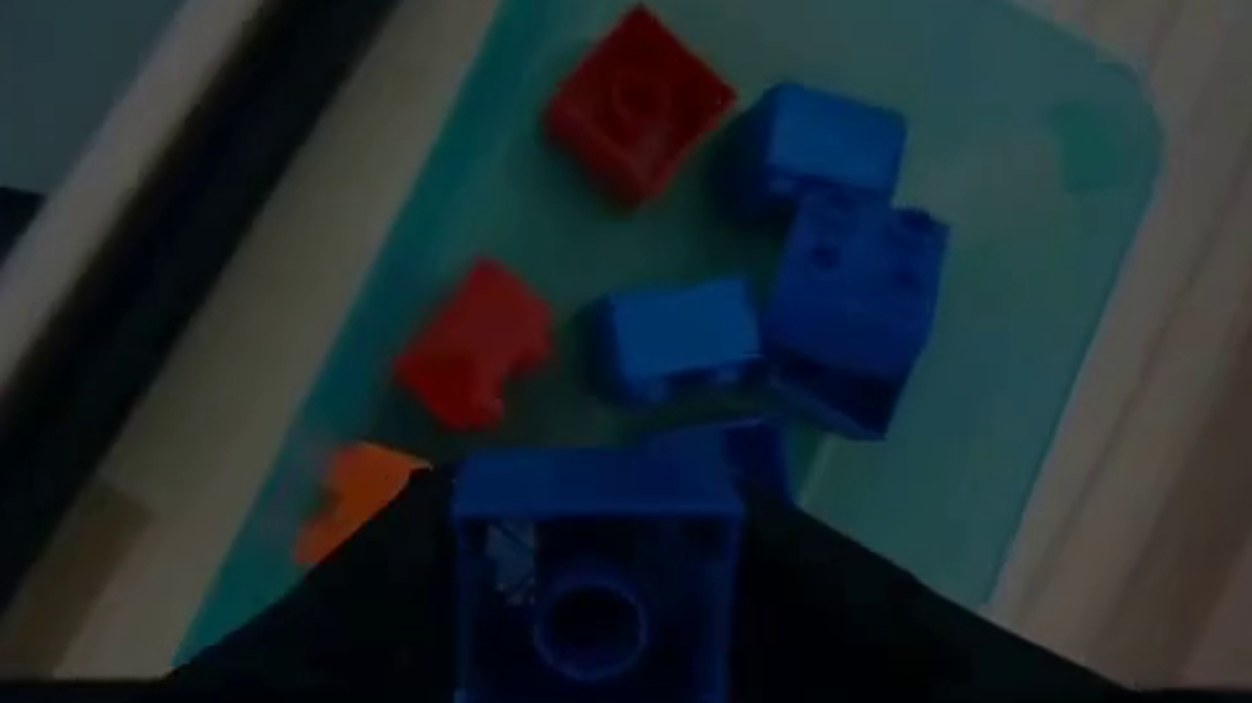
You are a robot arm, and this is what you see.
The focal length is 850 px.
Which way along the image's horizontal axis does the orange block @ (370, 469) need to go to meet the red block @ (644, 100)? Reply with left or right.
=> right
To get to the orange block @ (370, 469) in this view, which way must the blue block @ (678, 337) slide, left or right?
=> left
Is the red block @ (644, 100) too wide to fit between gripper fingers opened all the way to 5 centimetres? Answer yes or no.
=> No.
Should the orange block @ (370, 469) go down or up in the frame in order to reach the red block @ (644, 100)?
=> up
